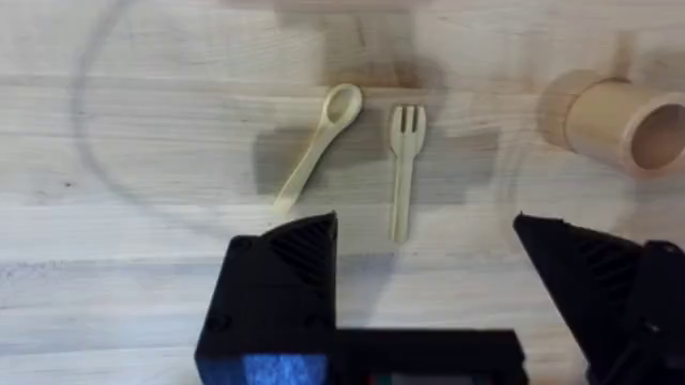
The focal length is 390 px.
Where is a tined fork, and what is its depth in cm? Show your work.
Pixel: (404, 170)
Endpoints: (408, 104), (408, 230)
Apparent size = 230 - 104 = 126 px
Real size ~ 10.4 cm
Distance from the camera = focal length * real size / apparent size = 390 * 10.4 / 126 = 32.2 cm
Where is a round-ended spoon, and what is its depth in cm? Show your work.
Pixel: (319, 143)
Endpoints: (274, 202), (356, 85)
Apparent size = sqrt((356 - 274)**2 + (202 - 85)**2) = 143 px
Real size ~ 10.7 cm
Distance from the camera = focal length * real size / apparent size = 390 * 10.7 / 143 = 29.2 cm
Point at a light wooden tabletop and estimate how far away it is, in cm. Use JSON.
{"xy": [127, 266], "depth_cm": 30.8}
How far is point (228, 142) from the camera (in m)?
0.280
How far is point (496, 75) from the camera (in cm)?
28.5
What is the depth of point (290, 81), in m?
0.270
